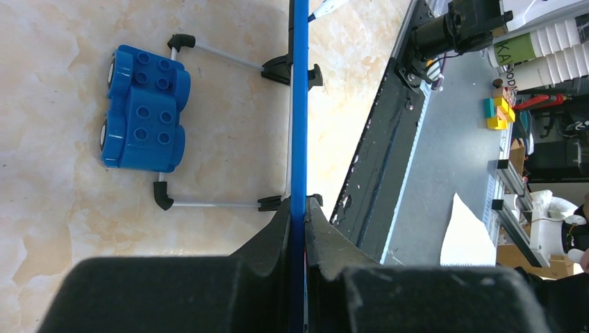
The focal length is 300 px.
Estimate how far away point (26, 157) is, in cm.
20.2
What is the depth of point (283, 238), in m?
0.09
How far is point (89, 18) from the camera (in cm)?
22.9
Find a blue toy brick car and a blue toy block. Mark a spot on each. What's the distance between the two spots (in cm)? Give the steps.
Blue toy brick car: at (142, 134), depth ≈ 21.5 cm
Blue toy block: at (490, 105), depth ≈ 78.6 cm
Gap across the image ≈ 63.3 cm
Depth gap = 78.6 − 21.5 = 57.1 cm
Total distance = √(gap across the image² + depth gap²) = √(63.3² + 57.1²) = 85.2 cm
